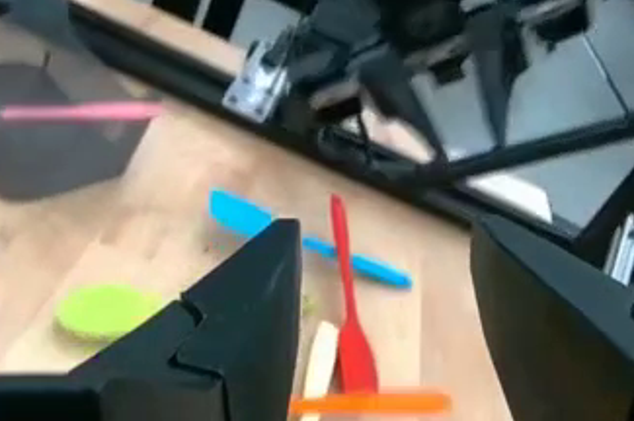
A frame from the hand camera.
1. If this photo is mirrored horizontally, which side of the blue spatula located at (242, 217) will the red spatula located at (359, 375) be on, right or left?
left
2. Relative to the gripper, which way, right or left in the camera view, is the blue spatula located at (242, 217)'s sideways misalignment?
left
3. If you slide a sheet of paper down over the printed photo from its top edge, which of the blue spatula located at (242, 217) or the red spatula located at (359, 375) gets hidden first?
the blue spatula
